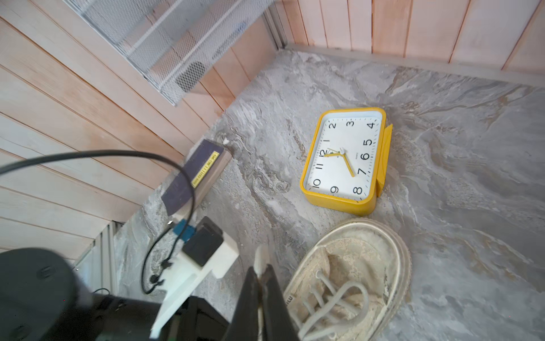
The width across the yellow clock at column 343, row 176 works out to 0.107m.
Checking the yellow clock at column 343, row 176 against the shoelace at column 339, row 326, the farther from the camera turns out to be the yellow clock.
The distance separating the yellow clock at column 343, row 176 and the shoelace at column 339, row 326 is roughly 0.161m.
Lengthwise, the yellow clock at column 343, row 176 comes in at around 0.151m.
